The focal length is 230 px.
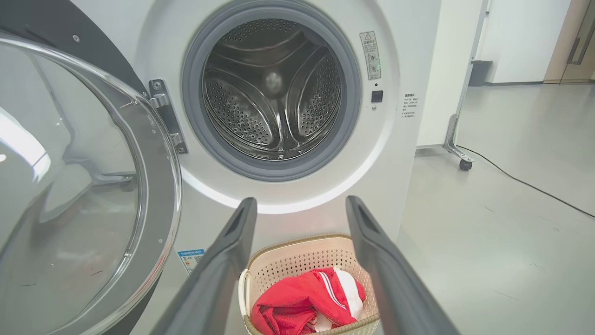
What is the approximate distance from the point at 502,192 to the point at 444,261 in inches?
19.37

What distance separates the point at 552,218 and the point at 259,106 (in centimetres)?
103.6

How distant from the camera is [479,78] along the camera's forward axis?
2.691 metres

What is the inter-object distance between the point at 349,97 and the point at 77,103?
370mm

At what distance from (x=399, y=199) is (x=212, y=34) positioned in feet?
1.602

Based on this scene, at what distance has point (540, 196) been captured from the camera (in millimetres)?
823

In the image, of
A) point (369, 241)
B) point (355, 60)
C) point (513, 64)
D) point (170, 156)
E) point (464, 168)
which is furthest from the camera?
point (513, 64)

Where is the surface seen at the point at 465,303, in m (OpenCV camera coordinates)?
(0.381, 0.316, 0.503)

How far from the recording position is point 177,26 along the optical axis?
0.340 m

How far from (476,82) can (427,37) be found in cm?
315.9

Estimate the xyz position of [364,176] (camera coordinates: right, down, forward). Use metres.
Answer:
(0.141, 0.029, 0.478)

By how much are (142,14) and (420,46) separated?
1.391 ft

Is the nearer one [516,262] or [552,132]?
[516,262]

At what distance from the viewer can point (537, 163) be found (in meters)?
1.044

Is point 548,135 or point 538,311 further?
point 548,135

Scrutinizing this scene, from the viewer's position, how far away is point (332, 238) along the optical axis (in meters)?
0.529

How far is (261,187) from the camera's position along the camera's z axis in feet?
1.599

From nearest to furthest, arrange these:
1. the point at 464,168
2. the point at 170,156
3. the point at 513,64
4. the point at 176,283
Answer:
the point at 170,156 → the point at 176,283 → the point at 464,168 → the point at 513,64

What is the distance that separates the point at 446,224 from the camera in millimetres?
734

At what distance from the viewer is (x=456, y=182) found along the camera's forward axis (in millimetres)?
944

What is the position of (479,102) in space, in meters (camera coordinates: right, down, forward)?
(1.680, -0.562, 2.065)

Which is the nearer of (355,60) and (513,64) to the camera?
(355,60)

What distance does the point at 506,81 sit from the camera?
2.661 meters
